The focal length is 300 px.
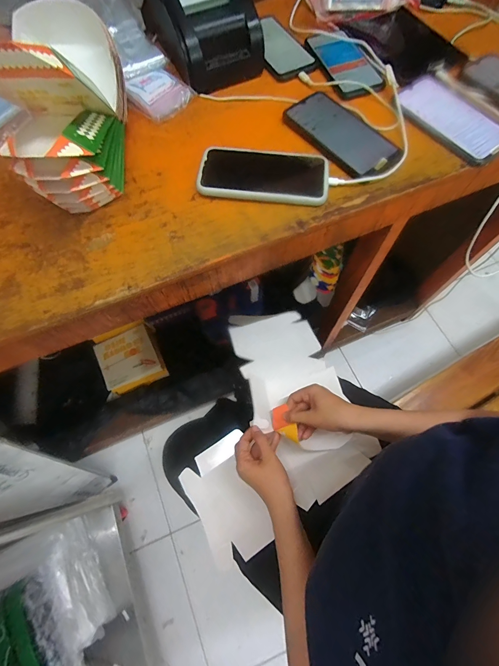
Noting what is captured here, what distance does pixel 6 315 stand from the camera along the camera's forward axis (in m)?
0.36

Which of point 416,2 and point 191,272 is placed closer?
point 191,272

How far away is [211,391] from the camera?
1043 millimetres

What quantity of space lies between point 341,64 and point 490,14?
294 millimetres

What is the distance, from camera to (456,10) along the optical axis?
569 millimetres

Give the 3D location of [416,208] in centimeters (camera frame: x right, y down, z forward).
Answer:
(25.0, -18.7, 45.6)

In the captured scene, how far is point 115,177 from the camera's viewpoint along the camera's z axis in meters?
0.40

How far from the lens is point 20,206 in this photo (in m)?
0.41

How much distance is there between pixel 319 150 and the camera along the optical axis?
1.437 feet

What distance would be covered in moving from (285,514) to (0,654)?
669mm

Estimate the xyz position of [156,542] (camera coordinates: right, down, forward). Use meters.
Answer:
(-0.304, 0.684, 0.995)

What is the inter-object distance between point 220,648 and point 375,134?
1.35 meters

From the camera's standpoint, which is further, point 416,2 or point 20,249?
point 416,2

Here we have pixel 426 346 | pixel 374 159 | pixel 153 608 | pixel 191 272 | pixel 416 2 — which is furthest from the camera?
pixel 426 346

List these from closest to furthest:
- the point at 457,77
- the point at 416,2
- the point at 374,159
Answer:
the point at 374,159, the point at 457,77, the point at 416,2

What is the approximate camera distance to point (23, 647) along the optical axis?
0.60 metres

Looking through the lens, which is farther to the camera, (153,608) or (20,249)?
(153,608)

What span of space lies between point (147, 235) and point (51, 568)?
0.77 m

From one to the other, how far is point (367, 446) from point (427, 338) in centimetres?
91.2

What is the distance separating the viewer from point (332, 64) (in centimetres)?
53.3

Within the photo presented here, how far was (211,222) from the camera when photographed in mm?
392

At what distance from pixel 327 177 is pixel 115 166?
280 mm

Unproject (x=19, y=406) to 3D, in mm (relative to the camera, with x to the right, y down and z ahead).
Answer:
(-738, 236, 979)
